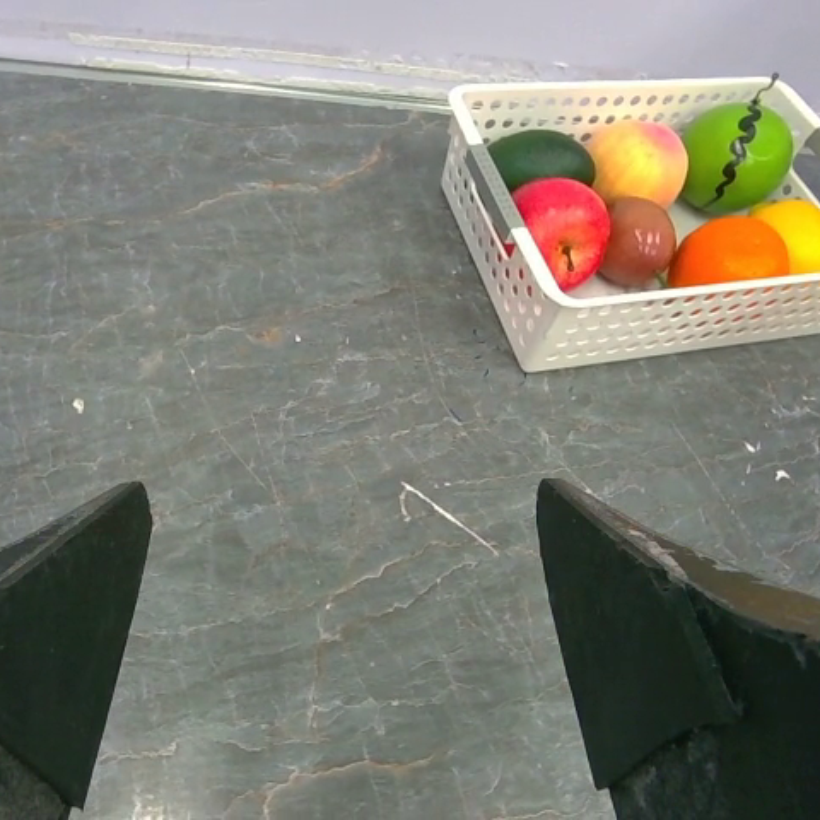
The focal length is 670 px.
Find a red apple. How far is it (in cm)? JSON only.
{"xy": [566, 217], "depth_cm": 43.2}
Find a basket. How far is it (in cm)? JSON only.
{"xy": [554, 328], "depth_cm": 40.2}
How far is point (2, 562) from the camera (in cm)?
9.9
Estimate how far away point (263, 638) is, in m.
0.344
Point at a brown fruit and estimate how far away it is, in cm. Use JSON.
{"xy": [641, 246], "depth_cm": 46.5}
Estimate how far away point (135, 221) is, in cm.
48.7
